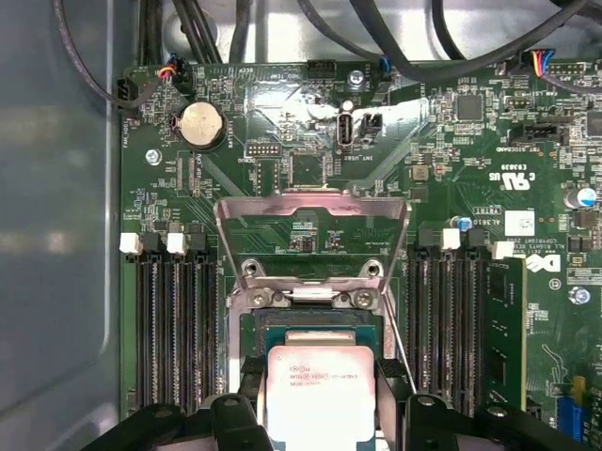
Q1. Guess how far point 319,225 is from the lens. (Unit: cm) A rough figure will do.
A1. 17 cm

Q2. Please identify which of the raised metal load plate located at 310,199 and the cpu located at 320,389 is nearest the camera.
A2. The cpu

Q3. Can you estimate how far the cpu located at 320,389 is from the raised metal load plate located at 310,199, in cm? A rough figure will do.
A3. 8 cm

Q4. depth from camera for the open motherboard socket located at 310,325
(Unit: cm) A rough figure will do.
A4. 15 cm

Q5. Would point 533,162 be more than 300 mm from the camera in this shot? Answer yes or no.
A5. No

